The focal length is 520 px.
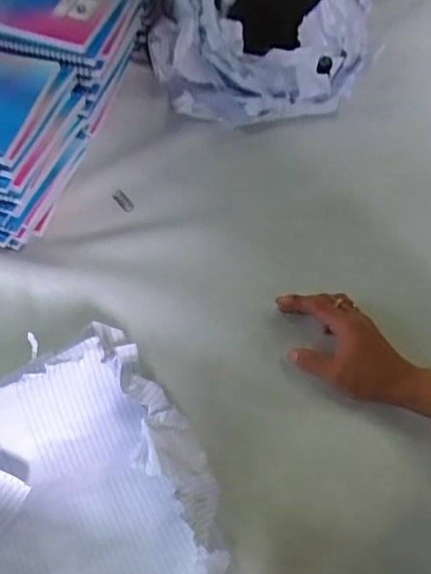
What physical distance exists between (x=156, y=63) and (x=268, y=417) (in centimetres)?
49.4

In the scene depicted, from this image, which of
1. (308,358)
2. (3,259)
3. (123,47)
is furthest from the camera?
(123,47)

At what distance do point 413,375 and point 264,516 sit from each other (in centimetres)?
18.1

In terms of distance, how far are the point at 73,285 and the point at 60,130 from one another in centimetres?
17.1

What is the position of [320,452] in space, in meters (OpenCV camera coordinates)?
(0.098, 0.158, 0.489)

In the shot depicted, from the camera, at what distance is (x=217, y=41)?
68.8cm

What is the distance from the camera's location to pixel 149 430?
0.414m

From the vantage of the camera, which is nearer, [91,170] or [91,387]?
[91,387]

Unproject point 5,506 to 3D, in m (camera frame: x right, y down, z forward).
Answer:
(-0.180, 0.186, 0.402)

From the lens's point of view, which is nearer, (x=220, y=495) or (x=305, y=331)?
(x=220, y=495)

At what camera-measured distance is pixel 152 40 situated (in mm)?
755

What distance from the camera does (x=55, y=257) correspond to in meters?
0.583

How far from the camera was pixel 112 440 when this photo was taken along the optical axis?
18.45 inches

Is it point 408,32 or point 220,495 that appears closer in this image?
point 220,495

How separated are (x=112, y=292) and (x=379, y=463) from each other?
1.025 ft

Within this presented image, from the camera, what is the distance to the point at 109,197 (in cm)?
64.8

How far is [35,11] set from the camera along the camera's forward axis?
664mm

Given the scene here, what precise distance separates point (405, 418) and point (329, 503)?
11.6 centimetres

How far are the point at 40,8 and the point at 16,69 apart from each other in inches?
3.82

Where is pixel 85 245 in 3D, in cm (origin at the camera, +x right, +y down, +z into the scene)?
(-14.7, -4.2, 59.7)

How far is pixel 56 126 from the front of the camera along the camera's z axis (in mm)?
599

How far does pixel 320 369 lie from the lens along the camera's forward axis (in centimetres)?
50.2

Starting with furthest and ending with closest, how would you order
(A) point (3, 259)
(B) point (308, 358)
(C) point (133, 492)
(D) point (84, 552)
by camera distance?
(A) point (3, 259) > (B) point (308, 358) > (C) point (133, 492) > (D) point (84, 552)
